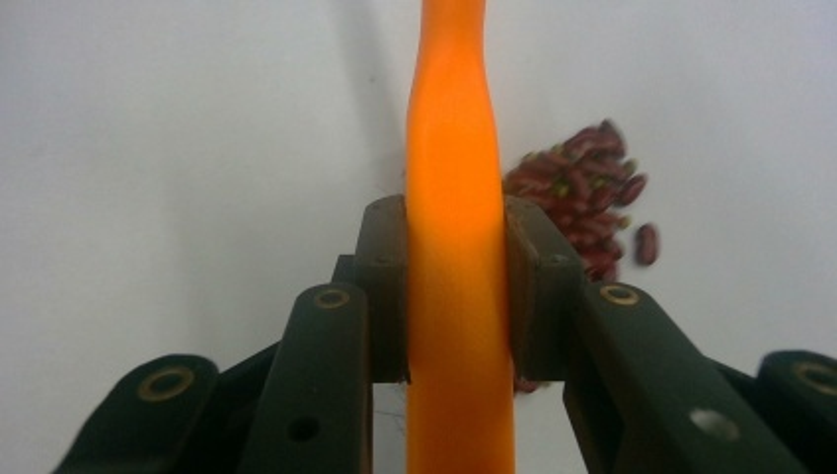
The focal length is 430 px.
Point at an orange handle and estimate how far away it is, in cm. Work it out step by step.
Position in the image: (460, 409)
Edges: (409, 236), (502, 236)
Apparent span = 502 - 409 = 93 px
Real span: about 2.0 cm
Distance = focal length * real span / apparent span = 430 * 2.0 / 93 = 9.2 cm
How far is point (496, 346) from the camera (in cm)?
8.7
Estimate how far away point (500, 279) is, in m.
0.090
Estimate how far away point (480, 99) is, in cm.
8.7
